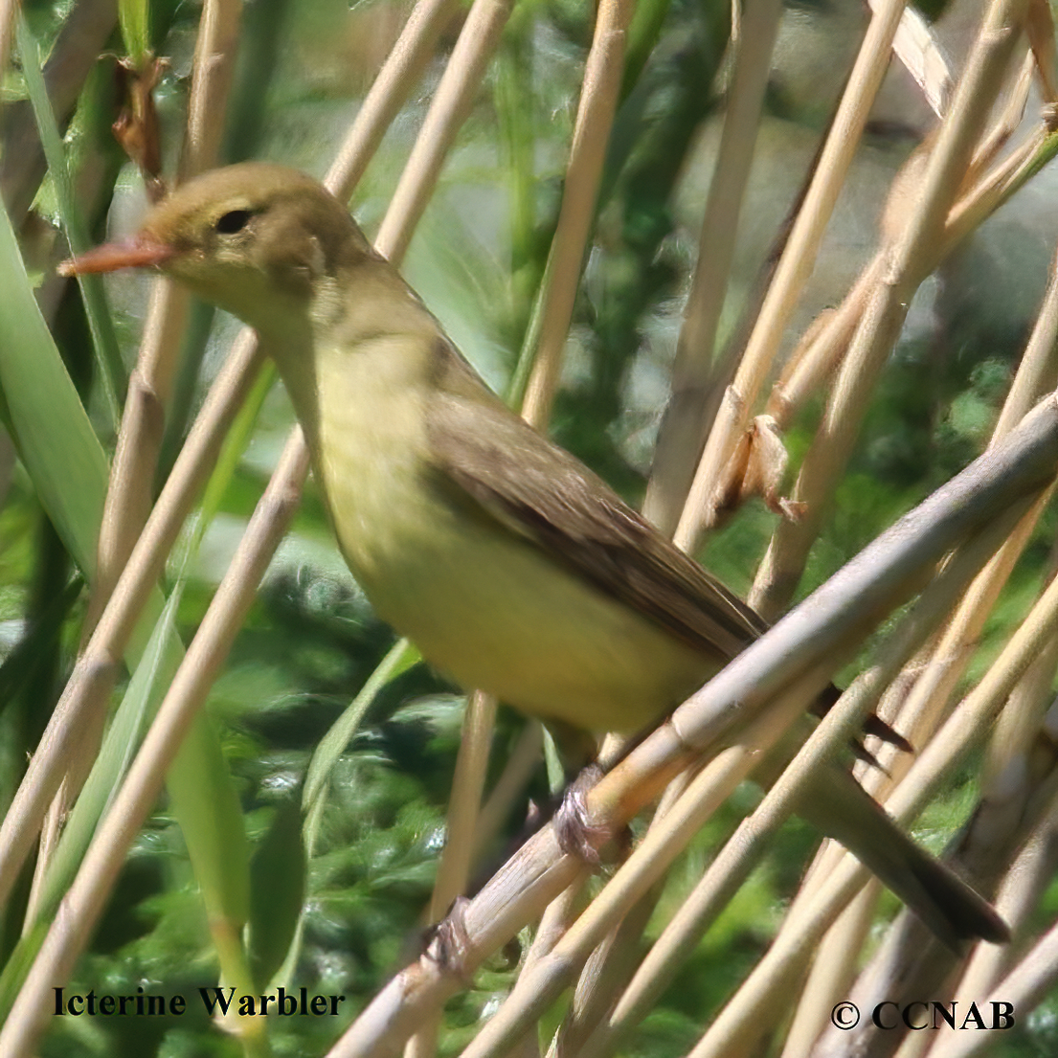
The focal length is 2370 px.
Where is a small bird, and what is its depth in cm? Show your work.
Pixel: (482, 500)
Endpoints: (164, 201), (957, 944)
Span in pixels = sqrt((957 - 164)^2 + (944 - 201)^2) = 1087 px
Real span: about 12.5 cm
Distance from the camera = focal length * real span / span in pixels = 2370 * 12.5 / 1087 = 27.3 cm
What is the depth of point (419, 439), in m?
0.27
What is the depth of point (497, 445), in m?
0.27
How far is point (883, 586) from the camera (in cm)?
21.7
